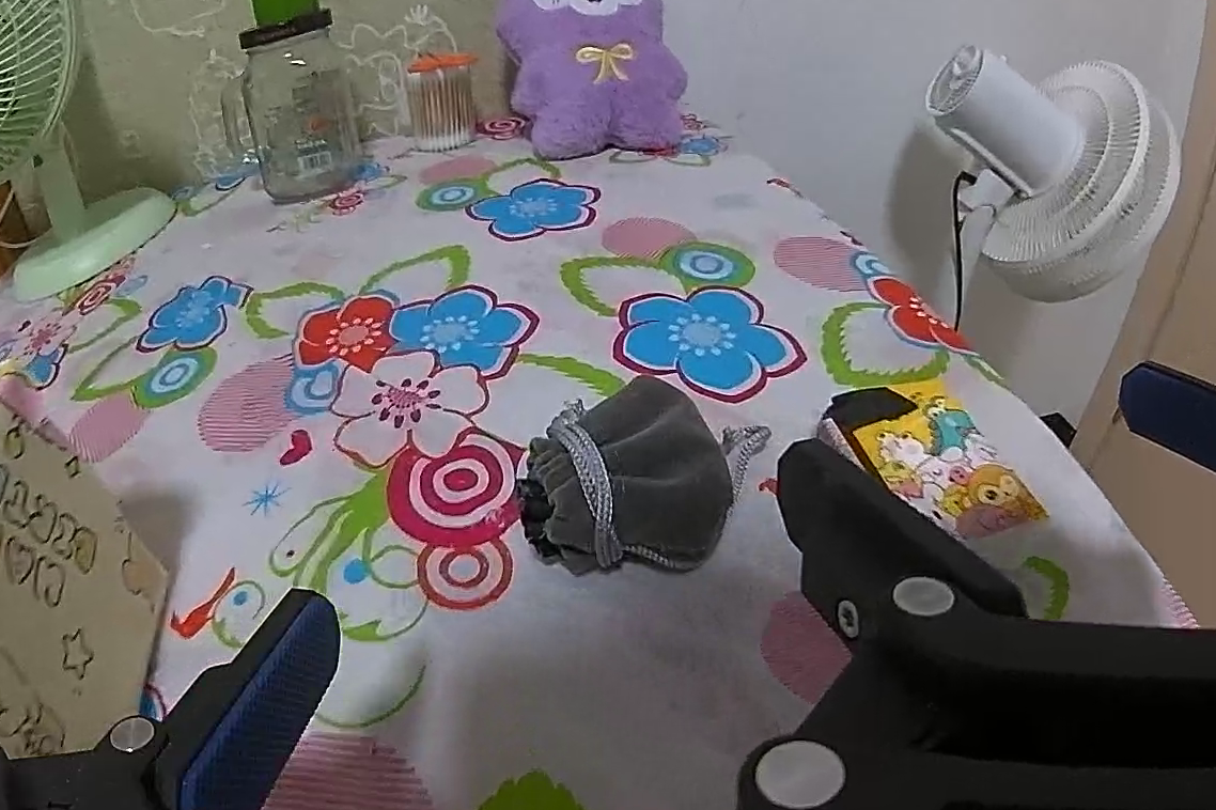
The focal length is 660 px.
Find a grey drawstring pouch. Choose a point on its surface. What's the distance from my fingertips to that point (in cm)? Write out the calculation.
Where the fingertips would meet: pixel (604, 579), depth ~ 13.1 cm
Grey drawstring pouch: pixel (632, 473), depth ~ 17.5 cm
Ahead = object depth - fingertip depth = 17.5 - 13.1 = 4.4 cm
Right of the fingertips ~ 0.7 cm
Down from the fingertips ~ -1.7 cm
Straight-line distance = sqrt(ahead**2 + right**2 + down**2) = sqrt(4.4**2 + 0.7**2 + (-1.7)**2) = 4.8 cm
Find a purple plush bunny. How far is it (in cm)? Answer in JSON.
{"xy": [602, 78], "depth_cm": 44.4}
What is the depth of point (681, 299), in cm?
30.9
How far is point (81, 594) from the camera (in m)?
0.132
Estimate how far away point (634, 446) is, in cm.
18.1
